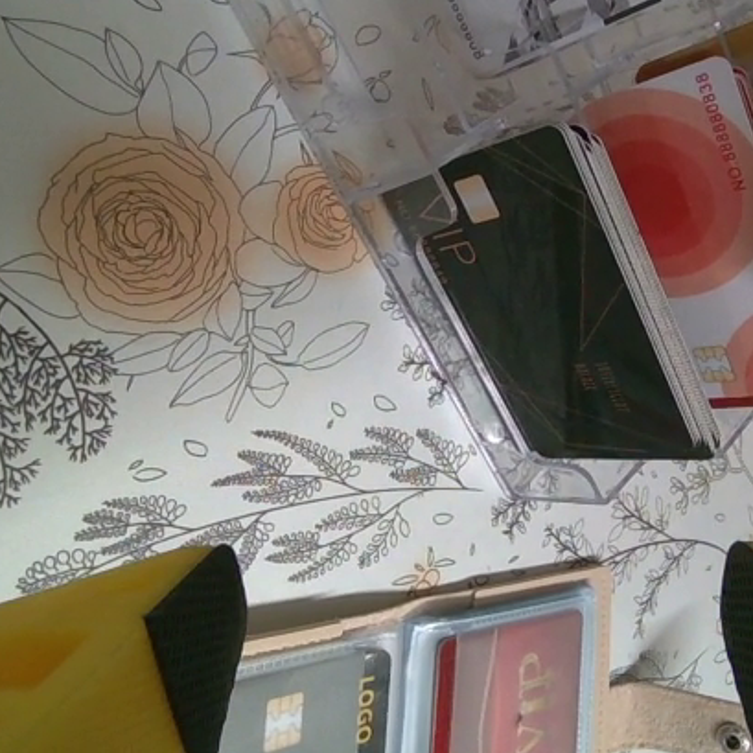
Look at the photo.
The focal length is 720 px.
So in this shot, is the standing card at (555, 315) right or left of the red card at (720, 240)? left
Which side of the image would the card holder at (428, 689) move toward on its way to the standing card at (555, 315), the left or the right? right
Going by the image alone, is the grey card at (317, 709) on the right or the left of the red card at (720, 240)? left
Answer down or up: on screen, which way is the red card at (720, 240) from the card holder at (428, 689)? up
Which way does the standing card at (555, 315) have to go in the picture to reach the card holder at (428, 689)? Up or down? down
